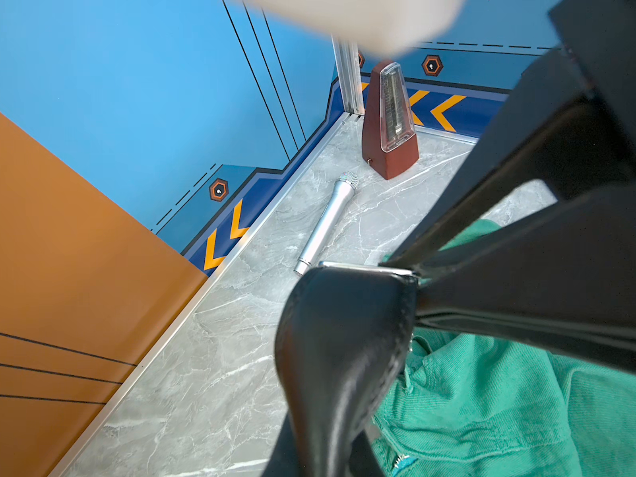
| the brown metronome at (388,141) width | 3.8 inches |
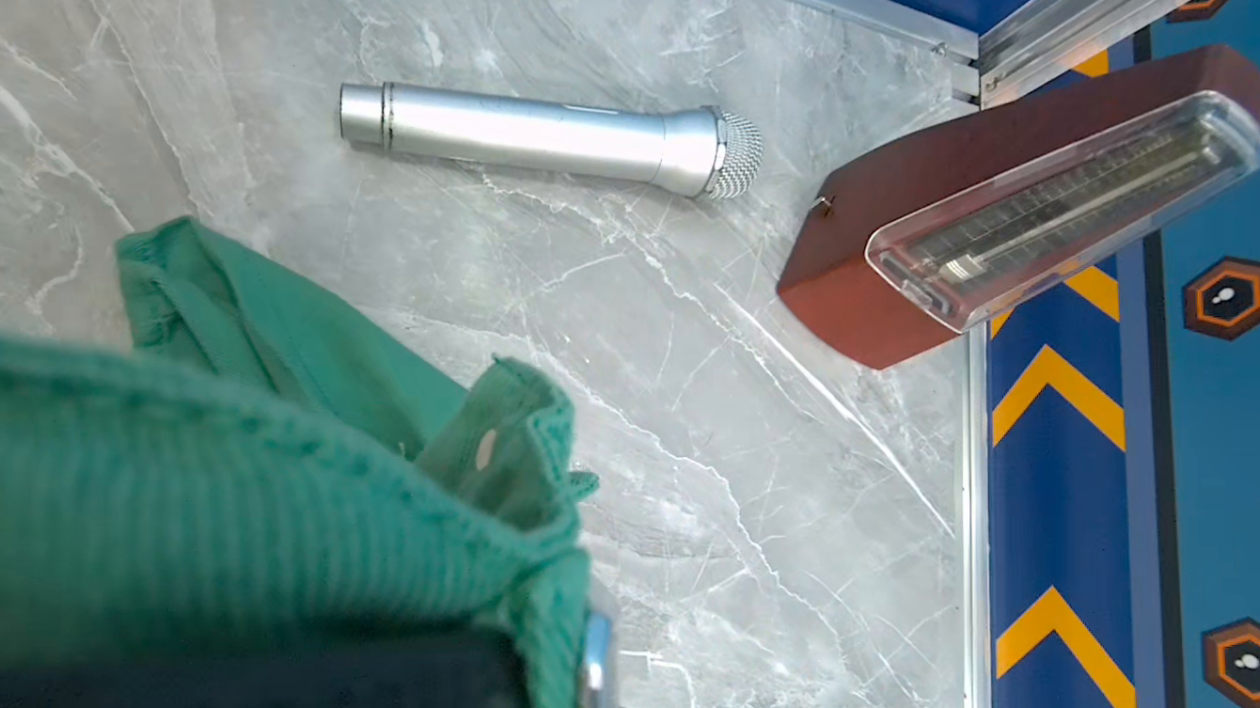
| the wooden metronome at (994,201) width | 3.5 inches |
